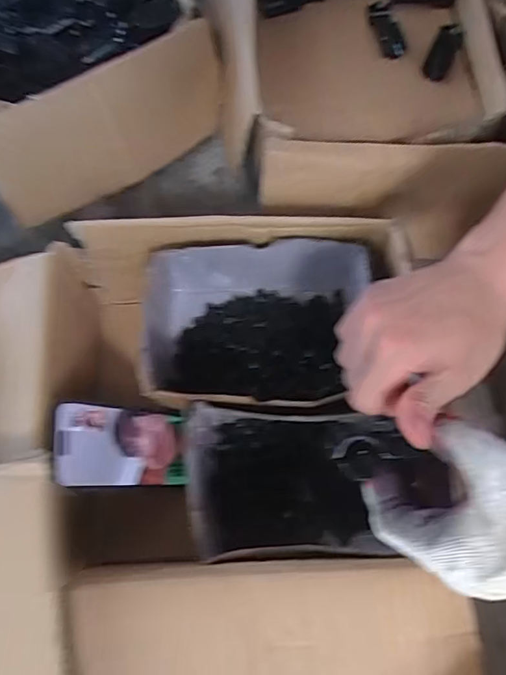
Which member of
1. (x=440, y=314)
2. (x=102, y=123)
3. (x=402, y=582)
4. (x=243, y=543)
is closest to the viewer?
(x=440, y=314)

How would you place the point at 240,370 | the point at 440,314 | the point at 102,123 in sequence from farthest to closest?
the point at 102,123, the point at 240,370, the point at 440,314

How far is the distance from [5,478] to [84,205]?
390 millimetres

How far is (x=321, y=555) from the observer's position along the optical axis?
381mm

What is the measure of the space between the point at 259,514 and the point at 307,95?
480 millimetres

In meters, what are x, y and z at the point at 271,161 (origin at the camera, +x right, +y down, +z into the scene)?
(0.019, -0.179, 0.504)

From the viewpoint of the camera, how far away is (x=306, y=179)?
0.51 meters

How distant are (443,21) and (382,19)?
80 mm

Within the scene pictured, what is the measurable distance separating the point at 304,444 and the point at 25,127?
0.45 meters

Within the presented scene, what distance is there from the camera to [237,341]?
20.84 inches

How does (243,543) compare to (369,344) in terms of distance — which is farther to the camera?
(243,543)

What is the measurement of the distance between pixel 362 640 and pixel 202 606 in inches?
4.25

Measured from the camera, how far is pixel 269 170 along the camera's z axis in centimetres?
50.9

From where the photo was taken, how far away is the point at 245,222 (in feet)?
1.55

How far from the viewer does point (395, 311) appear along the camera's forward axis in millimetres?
324

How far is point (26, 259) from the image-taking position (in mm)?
453

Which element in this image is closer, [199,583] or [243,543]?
[199,583]

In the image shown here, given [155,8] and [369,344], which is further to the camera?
[155,8]

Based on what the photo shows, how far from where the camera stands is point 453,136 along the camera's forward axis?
0.51 metres

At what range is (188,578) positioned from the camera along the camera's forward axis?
35.2 centimetres

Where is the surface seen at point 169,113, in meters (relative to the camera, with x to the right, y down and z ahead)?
(-0.106, -0.284, 0.626)

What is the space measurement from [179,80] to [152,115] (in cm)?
5.3

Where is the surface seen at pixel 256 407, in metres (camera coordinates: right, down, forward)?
(0.003, 0.060, 0.440)
